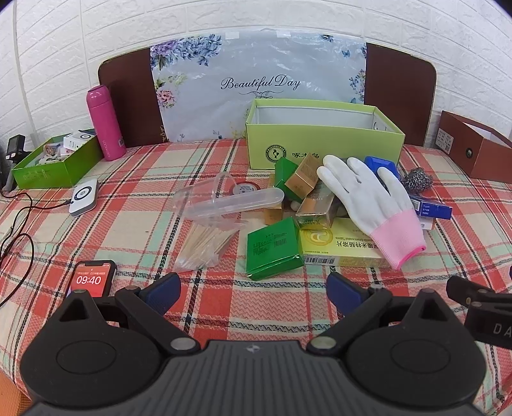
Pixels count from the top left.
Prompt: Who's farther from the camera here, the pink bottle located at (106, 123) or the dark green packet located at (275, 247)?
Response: pink bottle

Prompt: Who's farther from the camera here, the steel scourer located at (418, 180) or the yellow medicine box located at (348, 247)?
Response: steel scourer

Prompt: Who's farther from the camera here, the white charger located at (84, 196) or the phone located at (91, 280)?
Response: white charger

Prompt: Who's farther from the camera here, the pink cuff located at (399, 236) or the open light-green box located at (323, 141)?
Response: open light-green box

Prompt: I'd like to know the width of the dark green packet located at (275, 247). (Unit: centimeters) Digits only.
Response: 6.3

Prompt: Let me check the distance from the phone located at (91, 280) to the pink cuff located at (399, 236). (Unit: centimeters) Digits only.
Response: 37.9

